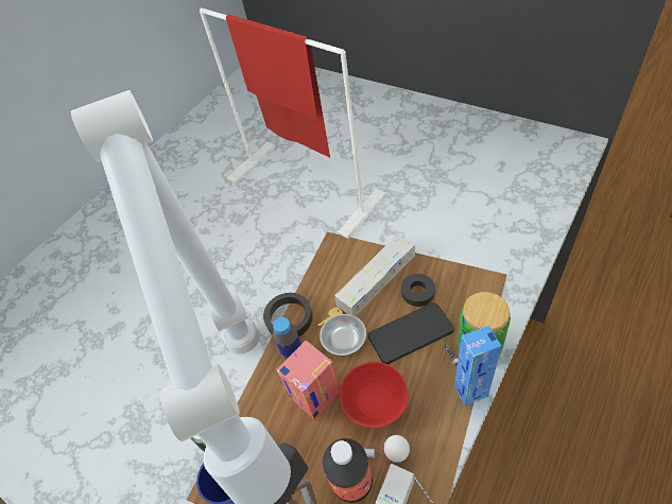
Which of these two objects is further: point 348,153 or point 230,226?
point 348,153

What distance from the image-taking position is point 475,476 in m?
1.689

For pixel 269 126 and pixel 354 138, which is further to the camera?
pixel 269 126

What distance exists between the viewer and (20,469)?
953 millimetres

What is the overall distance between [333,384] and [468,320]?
262 millimetres

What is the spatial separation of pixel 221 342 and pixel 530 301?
2.072 feet

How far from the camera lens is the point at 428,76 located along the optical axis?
56.83 inches

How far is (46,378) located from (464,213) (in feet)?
3.180

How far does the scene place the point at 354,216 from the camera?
3.994 ft

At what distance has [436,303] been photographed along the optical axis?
105.0 centimetres

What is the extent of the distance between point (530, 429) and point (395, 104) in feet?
3.833

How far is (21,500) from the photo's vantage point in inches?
36.14

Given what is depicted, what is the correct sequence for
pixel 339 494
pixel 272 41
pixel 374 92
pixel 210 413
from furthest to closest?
pixel 374 92, pixel 272 41, pixel 339 494, pixel 210 413

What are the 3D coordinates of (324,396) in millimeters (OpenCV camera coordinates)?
(-21, 256, 918)

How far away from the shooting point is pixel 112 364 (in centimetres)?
106.7

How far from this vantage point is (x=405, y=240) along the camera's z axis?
3.674 ft

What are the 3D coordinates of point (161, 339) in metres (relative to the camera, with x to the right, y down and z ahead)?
(-0.166, 0.083, 0.493)
